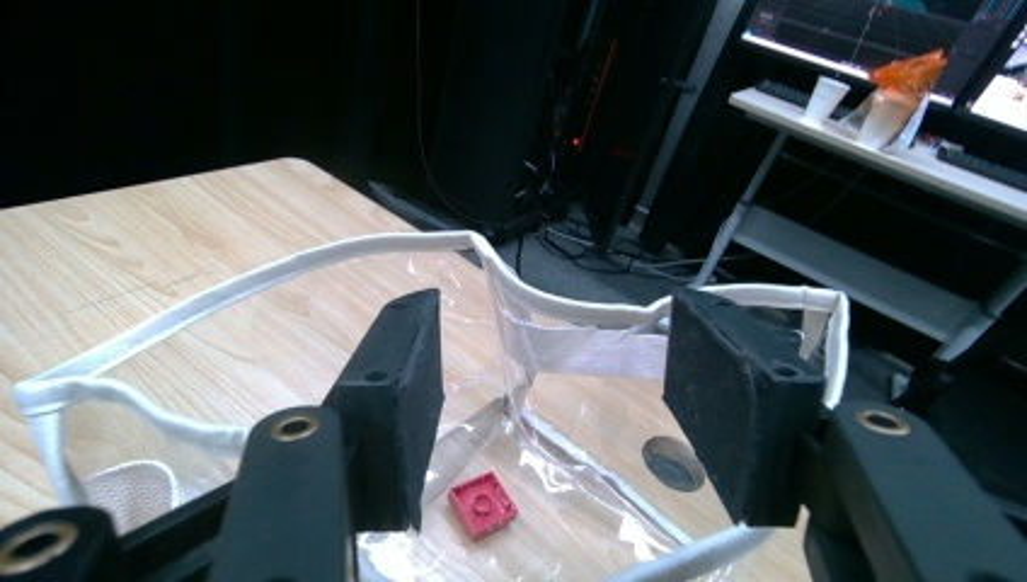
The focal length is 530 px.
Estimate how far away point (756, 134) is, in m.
1.699
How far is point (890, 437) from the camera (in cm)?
6.1
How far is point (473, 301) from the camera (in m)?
0.497
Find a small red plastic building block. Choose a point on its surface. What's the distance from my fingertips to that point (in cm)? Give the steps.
Where the fingertips would meet: pixel (554, 322), depth ≈ 11.2 cm
Small red plastic building block: pixel (480, 500), depth ≈ 31.9 cm
Ahead = object depth − fingertip depth = 31.9 − 11.2 = 20.7 cm
Right of the fingertips ≈ -2.8 cm
Down from the fingertips ≈ 12.0 cm
Straight-line distance = √(ahead² + right² + down²) = √(20.7² + (-2.8)² + 12.0²) = 24.1 cm
